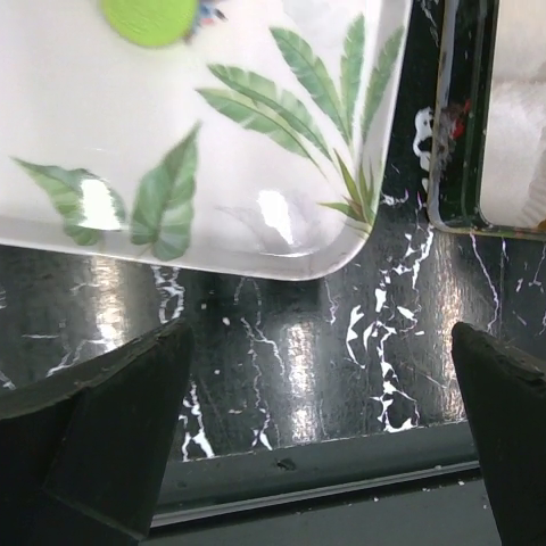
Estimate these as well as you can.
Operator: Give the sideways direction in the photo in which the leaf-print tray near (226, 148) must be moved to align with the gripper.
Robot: right
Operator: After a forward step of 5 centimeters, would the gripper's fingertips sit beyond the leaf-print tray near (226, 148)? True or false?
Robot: false
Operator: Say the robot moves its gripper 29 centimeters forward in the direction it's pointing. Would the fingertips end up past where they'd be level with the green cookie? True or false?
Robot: true
